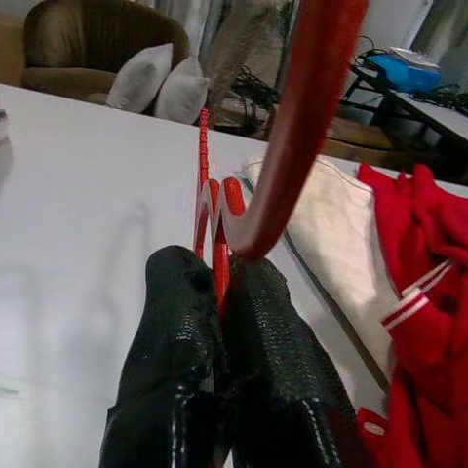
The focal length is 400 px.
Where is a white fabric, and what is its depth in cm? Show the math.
Pixel: (140, 77)
Opposite edges: (124, 66), (161, 85)
Apparent size = √((161 - 124)² + (85 - 66)²) = 42 px
Actual size ≈ 12.3 cm
Depth = focal length × actual size / apparent size = 400 × 12.3 / 42 = 117.1 cm
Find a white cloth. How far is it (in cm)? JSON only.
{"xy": [331, 228], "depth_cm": 35.2}
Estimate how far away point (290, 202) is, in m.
0.06
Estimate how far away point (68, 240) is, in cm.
31.1
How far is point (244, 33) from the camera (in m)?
1.14
